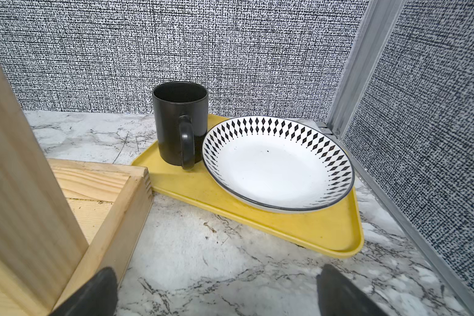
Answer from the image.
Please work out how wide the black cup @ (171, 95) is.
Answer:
0.069 meters
